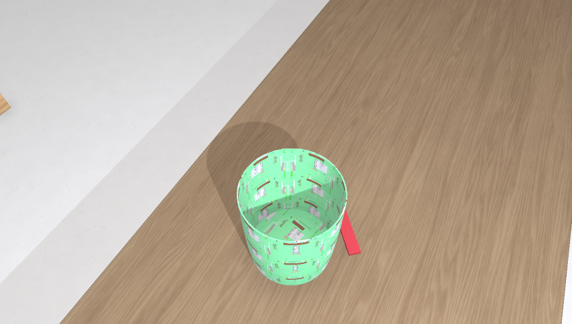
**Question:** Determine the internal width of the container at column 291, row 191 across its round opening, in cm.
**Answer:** 13 centimeters

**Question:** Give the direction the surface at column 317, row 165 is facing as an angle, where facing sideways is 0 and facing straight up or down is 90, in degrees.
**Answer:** 0°

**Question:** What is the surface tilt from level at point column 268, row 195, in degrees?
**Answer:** 88°

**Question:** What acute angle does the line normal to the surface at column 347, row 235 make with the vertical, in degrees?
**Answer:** 1°

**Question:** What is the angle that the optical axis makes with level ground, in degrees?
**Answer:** 53°

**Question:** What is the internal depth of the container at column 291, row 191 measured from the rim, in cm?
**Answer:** 15 centimeters

